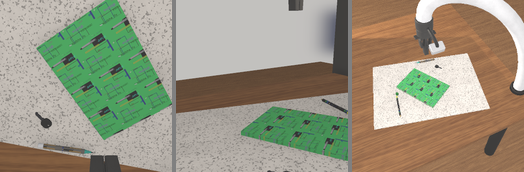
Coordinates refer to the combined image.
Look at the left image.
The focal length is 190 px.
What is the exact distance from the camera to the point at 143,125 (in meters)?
0.415

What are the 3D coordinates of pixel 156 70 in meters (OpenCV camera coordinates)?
(0.139, -0.031, 0.371)

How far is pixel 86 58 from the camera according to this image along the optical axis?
13.98 inches

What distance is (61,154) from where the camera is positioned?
44.9 cm

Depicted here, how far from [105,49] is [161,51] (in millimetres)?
109

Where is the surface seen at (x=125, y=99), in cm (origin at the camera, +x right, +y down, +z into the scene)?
(8.0, 2.8, 38.4)

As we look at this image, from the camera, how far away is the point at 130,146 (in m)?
0.437

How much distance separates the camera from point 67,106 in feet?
1.321

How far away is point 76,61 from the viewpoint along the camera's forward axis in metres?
0.358

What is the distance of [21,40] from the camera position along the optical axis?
13.99 inches

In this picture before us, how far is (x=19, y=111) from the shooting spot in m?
0.409

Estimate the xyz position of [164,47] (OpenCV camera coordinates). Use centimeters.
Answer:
(14.9, -7.3, 35.5)

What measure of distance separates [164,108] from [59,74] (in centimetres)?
23.4

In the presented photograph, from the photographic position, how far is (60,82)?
0.384m
